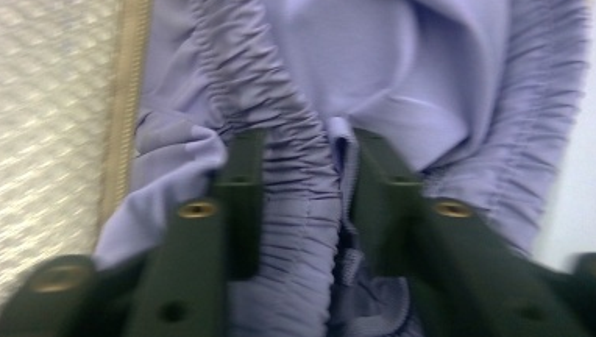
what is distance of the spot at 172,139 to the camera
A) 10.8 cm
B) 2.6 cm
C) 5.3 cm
A
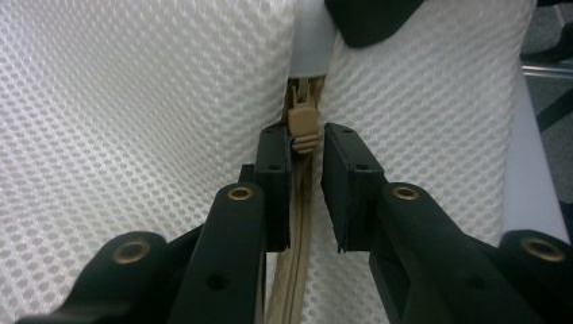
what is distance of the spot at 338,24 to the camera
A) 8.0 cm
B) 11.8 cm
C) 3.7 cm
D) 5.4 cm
B
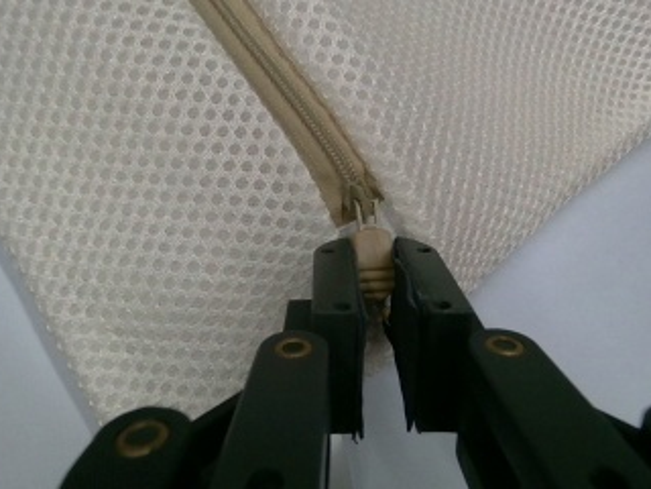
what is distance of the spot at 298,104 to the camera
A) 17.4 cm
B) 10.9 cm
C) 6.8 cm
B
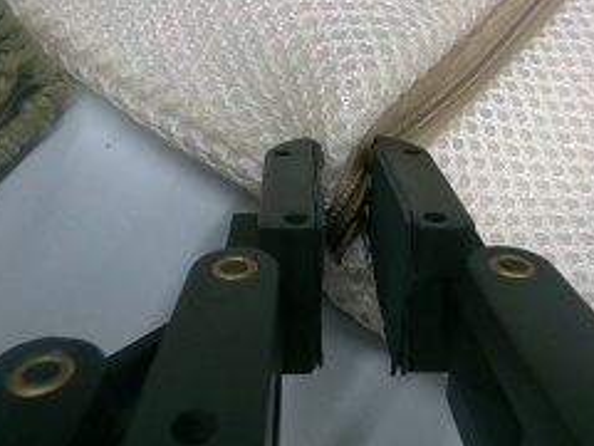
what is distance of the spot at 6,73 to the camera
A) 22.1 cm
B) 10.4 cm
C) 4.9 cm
B
